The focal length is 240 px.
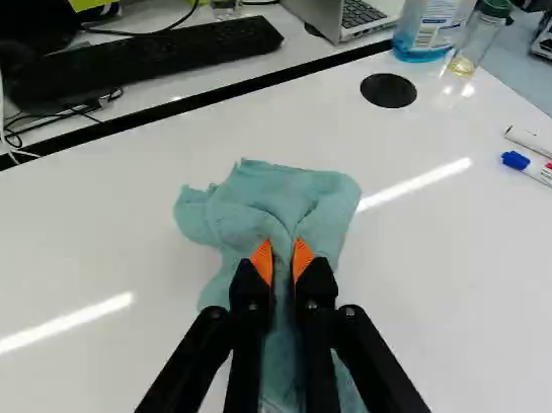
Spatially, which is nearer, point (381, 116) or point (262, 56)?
point (381, 116)

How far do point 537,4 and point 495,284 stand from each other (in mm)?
3549

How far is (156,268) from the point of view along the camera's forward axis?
0.26 meters

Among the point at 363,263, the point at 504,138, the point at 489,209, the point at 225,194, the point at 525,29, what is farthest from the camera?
the point at 525,29

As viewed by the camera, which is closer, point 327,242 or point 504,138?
point 327,242

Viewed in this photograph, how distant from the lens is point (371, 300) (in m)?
0.24

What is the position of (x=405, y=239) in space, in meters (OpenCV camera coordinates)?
(0.145, 0.037, 0.266)

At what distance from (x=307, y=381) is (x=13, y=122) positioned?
51.1cm

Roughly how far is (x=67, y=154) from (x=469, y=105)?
23.86 inches

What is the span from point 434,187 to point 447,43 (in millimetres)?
292

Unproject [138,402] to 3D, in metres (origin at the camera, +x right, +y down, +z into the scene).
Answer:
(-0.116, 0.166, 0.201)

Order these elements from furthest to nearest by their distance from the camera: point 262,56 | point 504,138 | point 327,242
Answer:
point 262,56 > point 504,138 > point 327,242

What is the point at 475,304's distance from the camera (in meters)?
0.23

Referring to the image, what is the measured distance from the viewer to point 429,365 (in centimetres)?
20.6

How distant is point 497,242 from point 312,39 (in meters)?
0.45

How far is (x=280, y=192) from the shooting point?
194 millimetres

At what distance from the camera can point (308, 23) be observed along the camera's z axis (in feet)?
1.62

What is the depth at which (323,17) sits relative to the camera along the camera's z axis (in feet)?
1.44

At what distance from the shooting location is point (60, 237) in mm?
280

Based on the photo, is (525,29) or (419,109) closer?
(419,109)

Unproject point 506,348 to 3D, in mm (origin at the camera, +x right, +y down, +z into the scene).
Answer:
(212, 131, 209)

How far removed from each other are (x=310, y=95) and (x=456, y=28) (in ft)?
0.87

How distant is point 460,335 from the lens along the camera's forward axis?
8.53 inches
